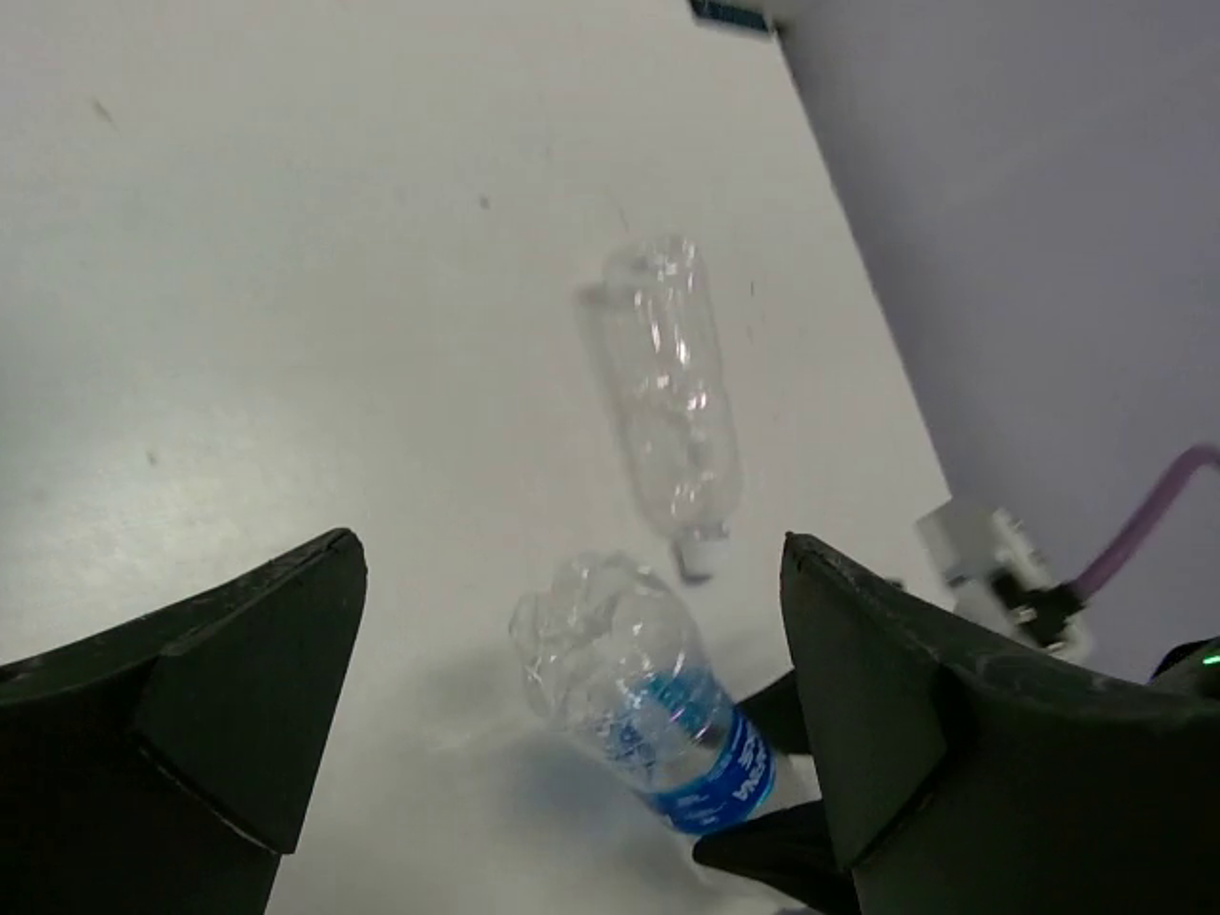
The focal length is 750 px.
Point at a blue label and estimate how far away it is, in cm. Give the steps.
Location: (721, 799)
Opposite edges: (676, 826), (764, 741)
Size in the image = √((764 − 676)² + (826 − 741)²) = 122 px
True size ≈ 4.9 cm
Depth = focal length × true size ÷ size in the image = 750 × 4.9 ÷ 122 = 30.1 cm
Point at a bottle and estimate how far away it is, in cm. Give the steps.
Location: (658, 325)
Opposite edges: (641, 242), (701, 578)
Size in the image = √((701 − 641)² + (578 − 242)²) = 341 px
True size ≈ 22.0 cm
Depth = focal length × true size ÷ size in the image = 750 × 22.0 ÷ 341 = 48.4 cm
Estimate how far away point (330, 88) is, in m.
0.435
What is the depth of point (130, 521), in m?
0.325
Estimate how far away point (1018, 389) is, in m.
0.677
